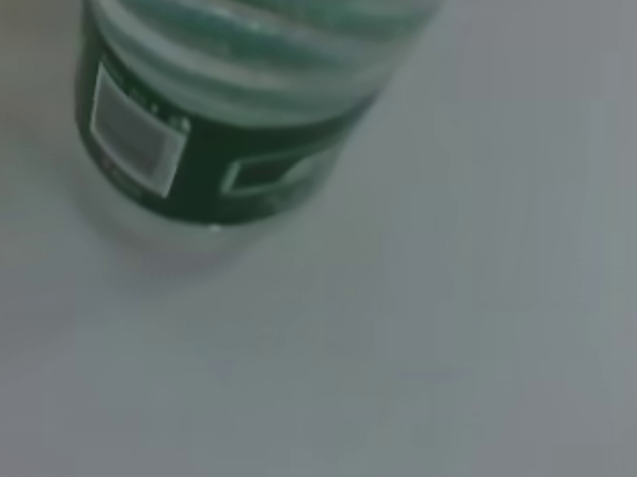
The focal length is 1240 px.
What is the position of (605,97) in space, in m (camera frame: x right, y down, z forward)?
(0.070, -0.035, 0.318)

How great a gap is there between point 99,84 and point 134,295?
66 millimetres

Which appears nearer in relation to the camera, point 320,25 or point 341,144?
point 320,25

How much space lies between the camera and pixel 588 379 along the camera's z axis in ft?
0.960

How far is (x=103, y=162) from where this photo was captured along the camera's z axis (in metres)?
0.246

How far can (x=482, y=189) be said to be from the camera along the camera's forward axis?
0.303 metres

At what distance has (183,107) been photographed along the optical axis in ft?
0.685

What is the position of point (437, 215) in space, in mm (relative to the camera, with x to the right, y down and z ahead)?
(28, -5, 298)

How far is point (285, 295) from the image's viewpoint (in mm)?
283

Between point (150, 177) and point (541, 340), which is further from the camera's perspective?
point (541, 340)

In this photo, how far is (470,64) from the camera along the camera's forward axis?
313 mm

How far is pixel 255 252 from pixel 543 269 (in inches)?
2.67

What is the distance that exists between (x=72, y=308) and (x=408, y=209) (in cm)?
8.2

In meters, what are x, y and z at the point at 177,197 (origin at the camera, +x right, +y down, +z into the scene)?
(-0.027, -0.008, 0.240)

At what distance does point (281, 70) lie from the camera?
201mm

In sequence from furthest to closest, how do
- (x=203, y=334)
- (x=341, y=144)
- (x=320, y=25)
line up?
1. (x=203, y=334)
2. (x=341, y=144)
3. (x=320, y=25)

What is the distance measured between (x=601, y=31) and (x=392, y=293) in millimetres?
91

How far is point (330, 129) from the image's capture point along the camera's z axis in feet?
0.724

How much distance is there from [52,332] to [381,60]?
4.06 inches

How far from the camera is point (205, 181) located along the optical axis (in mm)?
231

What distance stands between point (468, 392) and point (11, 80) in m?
0.126

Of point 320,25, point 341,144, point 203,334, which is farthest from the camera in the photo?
point 203,334

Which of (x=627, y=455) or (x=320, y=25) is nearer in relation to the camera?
(x=320, y=25)
